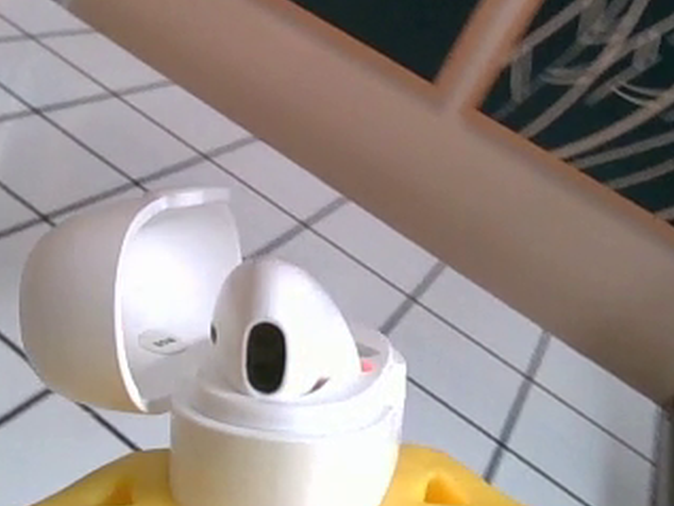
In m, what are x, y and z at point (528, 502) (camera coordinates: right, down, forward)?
(0.109, 0.144, 0.511)

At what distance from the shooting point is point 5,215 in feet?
1.590

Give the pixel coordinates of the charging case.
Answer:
(279,466)

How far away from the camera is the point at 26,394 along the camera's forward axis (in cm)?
38.5

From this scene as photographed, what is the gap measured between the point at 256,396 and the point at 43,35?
2.397 ft

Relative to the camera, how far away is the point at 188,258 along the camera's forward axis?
0.097 m

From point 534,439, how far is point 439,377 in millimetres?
71

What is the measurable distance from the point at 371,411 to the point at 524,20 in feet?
2.265

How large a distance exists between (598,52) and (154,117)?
1.217ft

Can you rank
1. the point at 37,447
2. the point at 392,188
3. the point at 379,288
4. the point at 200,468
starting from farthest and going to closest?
the point at 392,188 > the point at 379,288 > the point at 37,447 > the point at 200,468

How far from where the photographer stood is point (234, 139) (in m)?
0.736

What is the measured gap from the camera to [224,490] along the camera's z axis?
0.073m

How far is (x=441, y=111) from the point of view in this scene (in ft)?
2.506

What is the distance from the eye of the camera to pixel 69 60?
0.707 metres

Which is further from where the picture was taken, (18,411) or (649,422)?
(649,422)

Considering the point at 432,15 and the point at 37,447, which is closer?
the point at 37,447

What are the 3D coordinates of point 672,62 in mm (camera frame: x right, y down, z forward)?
(264, -152, 689)

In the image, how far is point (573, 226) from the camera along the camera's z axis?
75.3cm
